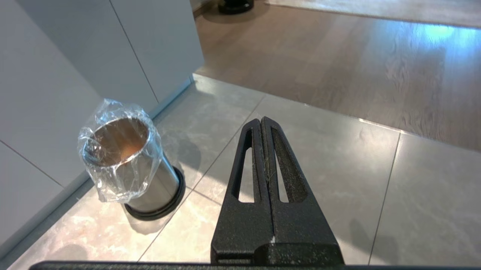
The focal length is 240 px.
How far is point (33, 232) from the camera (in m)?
0.836
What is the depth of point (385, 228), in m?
0.724
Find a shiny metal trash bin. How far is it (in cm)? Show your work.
Location: (121, 138)
Endpoints: (101, 126), (172, 210)
Span in the image = sqrt((172 - 101)^2 + (210 - 126)^2) = 110 px
True span: about 36.0 cm
Depth = focal length * true span / span in the image = 240 * 36.0 / 110 = 78.5 cm
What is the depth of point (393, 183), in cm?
81.3
